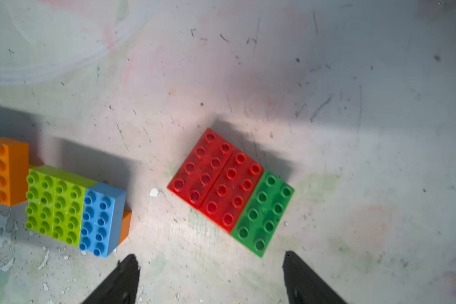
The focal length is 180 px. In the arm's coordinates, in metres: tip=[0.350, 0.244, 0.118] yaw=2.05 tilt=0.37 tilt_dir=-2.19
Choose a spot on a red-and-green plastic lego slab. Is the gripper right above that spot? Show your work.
Red-and-green plastic lego slab: pixel (231, 190)
Spot straight below the gripper: (220, 209)
Offset right in the image ≈ 0.009 m
Offset up in the image ≈ 0.012 m
Image right, in the arm's axes = (cos(yaw), sin(yaw)) = (cos(2.05), sin(2.05)) = (-0.461, 0.887)
Image up, in the arm's axes = (-sin(yaw), cos(yaw)) = (-0.887, -0.461)
Move = offset right * image right + offset up * image up = 0.009 * (-0.461, 0.887) + 0.012 * (-0.887, -0.461) = (-0.015, 0.002) m
New position = tip + move = (0.350, 0.244) + (-0.015, 0.002) = (0.335, 0.246) m
Length of the move = sqrt((-0.015)^2 + 0.002^2) = 0.015 m
Lined up (within 0.02 m)? 0.015 < 0.02, so yes
